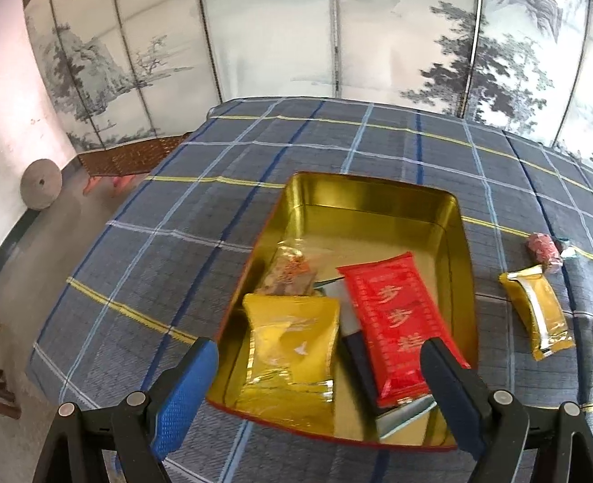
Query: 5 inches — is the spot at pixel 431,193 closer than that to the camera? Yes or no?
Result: no
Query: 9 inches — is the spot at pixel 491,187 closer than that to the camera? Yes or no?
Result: no
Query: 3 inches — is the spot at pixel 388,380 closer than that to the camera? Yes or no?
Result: no
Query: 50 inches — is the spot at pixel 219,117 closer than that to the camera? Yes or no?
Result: yes
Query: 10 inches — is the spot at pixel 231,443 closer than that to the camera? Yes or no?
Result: yes
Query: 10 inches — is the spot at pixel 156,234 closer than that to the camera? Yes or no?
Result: no
